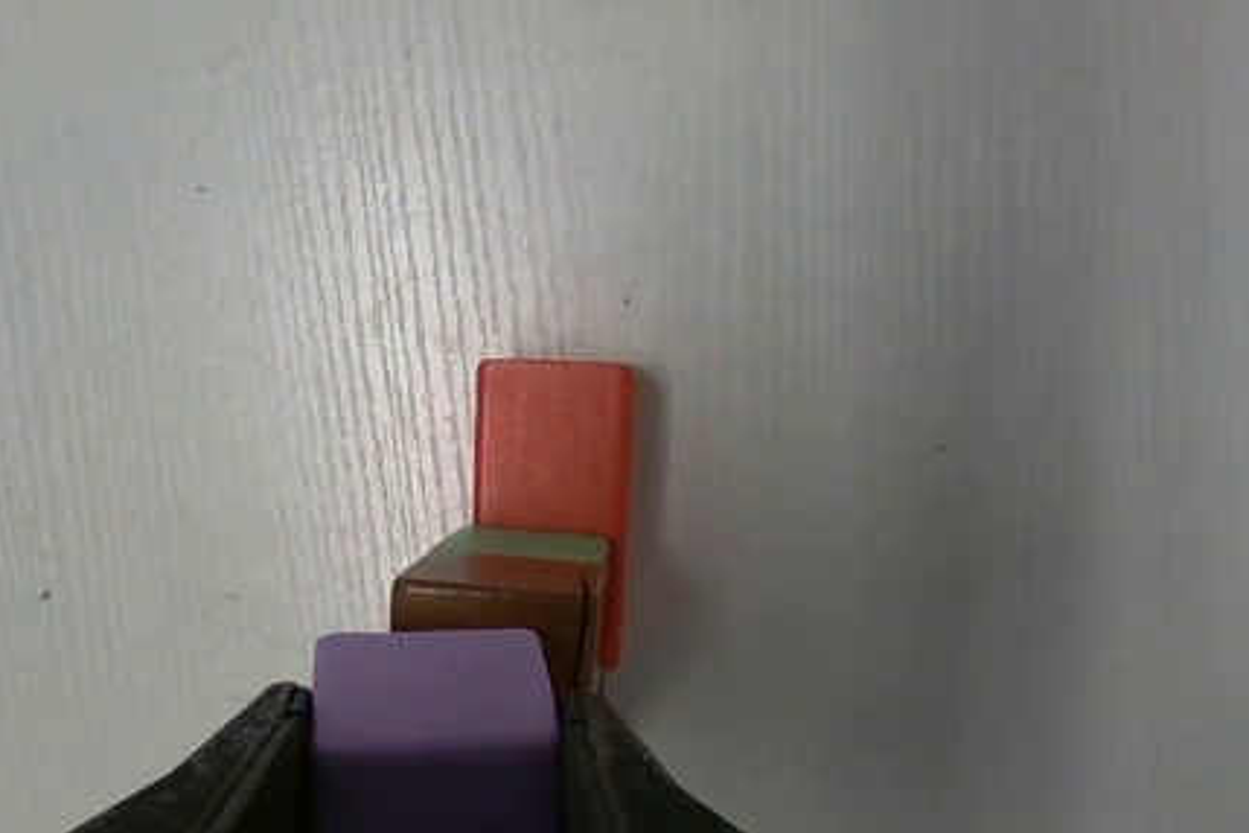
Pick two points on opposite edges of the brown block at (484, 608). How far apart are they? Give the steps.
True size ≈ 3.0 cm
Endpoints: (393, 587), (597, 634)
Size in pixels = √((597 − 393)² + (634 − 587)²) = 209 px
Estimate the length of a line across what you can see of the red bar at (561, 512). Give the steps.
True size ≈ 2.9 cm
Endpoints: (474, 510), (626, 514)
Size in pixels = √((626 − 474)² + (514 − 510)²) = 152 px
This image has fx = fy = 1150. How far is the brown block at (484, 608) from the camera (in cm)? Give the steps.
Depth = focal length × true size ÷ size in pixels = 1150 × 3.0 ÷ 209 = 16.5 cm
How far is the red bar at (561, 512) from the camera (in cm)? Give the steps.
Depth = focal length × true size ÷ size in pixels = 1150 × 2.9 ÷ 152 = 21.9 cm
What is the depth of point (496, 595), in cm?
16.4
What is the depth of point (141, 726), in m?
0.27
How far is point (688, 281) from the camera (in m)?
0.23
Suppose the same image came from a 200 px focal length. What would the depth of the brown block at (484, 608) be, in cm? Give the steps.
Depth = focal length × true size ÷ size in pixels = 200 × 3.0 ÷ 209 = 2.9 cm
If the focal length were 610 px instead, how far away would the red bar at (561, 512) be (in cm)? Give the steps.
Depth = focal length × true size ÷ size in pixels = 610 × 2.9 ÷ 152 = 11.6 cm
